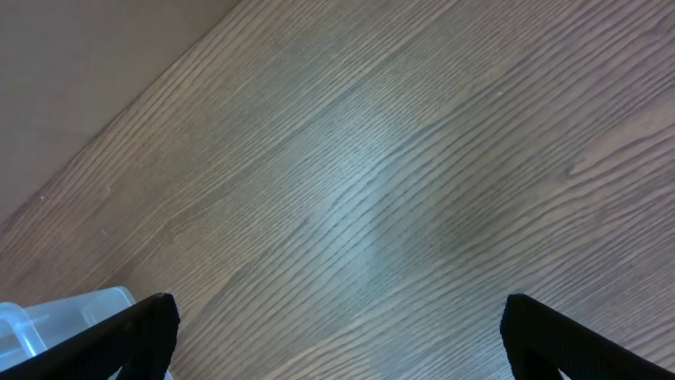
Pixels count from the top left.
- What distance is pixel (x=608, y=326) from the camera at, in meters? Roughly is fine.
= 0.33
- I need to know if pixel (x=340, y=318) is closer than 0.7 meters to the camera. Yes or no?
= Yes.
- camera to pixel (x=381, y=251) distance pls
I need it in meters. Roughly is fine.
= 0.37
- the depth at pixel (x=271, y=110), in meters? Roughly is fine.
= 0.40
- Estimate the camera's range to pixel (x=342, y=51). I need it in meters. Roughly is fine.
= 0.38
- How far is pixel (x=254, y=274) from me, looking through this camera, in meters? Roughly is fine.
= 0.40
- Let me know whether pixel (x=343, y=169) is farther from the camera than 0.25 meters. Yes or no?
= Yes.
